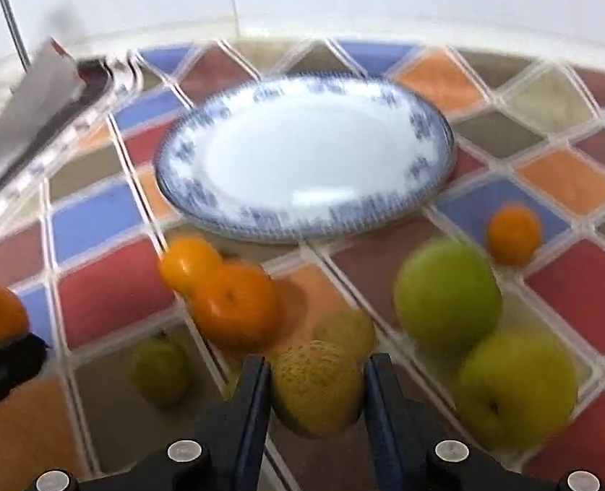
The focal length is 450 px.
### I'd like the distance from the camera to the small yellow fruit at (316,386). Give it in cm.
10.5 cm

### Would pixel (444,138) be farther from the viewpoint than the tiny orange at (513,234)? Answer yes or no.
yes

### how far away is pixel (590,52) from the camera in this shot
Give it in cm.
33.6 cm

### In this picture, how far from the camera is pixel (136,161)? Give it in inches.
13.6 in

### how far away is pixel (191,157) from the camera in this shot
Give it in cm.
32.4 cm

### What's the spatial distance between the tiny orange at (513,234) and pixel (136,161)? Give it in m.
0.286 m

